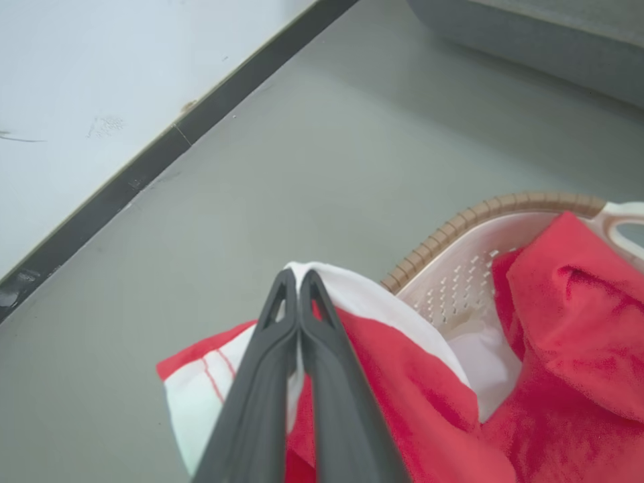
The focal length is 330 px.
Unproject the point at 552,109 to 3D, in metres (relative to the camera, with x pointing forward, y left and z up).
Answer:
(0.413, -0.289, 0.166)

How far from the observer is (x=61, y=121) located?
15.18 inches

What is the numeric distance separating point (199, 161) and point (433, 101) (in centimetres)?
36.6

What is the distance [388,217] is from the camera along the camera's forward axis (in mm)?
403

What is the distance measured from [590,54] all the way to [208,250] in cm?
45.7

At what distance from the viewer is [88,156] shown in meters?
0.433

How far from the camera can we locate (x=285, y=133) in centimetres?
50.3

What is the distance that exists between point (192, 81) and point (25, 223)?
1.017 feet

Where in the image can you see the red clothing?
(413, 376)

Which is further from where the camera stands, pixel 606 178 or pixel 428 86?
pixel 428 86

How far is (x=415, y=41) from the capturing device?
521 mm

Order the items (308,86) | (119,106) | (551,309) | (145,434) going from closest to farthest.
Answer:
1. (551,309)
2. (145,434)
3. (119,106)
4. (308,86)

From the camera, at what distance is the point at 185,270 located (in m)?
0.437

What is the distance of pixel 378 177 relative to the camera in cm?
43.0

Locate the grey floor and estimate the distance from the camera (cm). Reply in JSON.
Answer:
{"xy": [278, 168], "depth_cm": 47.5}

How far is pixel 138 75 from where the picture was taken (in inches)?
16.30

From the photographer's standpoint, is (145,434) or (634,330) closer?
(634,330)

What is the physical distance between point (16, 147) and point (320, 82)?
1.416 feet

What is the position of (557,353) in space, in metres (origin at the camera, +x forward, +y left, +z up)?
(0.189, -0.132, -0.063)
